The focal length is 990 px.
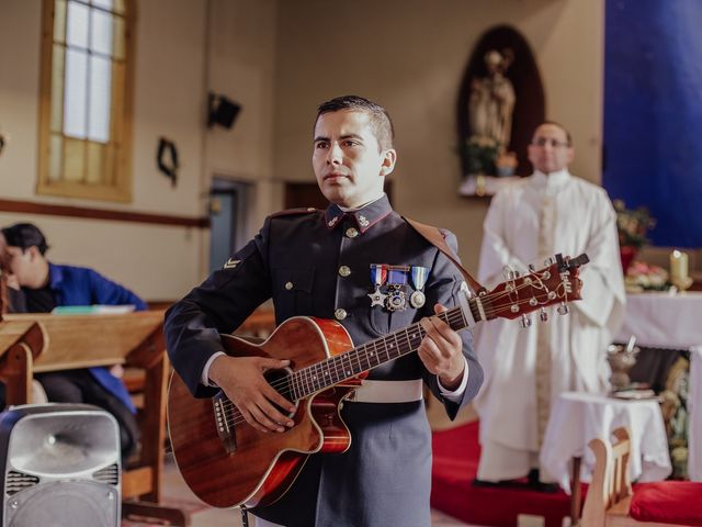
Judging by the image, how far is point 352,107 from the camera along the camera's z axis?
2053 mm

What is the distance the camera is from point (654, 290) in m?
6.07

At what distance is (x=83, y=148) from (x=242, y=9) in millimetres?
2699

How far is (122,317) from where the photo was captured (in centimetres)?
461

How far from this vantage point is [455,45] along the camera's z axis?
10125 millimetres

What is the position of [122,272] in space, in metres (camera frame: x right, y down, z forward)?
(-2.15, 0.09, 9.34)

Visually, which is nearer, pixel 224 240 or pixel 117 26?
pixel 117 26

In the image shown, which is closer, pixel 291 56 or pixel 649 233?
pixel 649 233

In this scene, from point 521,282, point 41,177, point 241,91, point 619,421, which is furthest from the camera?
point 241,91

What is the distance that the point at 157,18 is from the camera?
9.68 meters

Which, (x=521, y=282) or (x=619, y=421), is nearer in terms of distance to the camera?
(x=521, y=282)

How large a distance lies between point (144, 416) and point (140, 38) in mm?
5464

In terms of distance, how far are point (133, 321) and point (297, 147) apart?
6546mm

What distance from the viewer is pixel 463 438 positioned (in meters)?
6.73

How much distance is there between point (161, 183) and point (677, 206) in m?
4.86

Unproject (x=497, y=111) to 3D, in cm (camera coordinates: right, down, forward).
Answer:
(143, -148, 970)

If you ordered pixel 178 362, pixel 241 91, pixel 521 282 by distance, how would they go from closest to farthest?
pixel 521 282 → pixel 178 362 → pixel 241 91

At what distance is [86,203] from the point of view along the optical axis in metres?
8.98

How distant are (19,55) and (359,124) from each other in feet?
22.9

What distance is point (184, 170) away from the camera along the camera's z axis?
32.9 feet

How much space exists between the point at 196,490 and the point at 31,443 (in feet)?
3.09

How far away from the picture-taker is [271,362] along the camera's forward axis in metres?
2.04

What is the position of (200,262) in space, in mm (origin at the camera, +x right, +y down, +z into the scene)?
(-1566, -6, 10312)
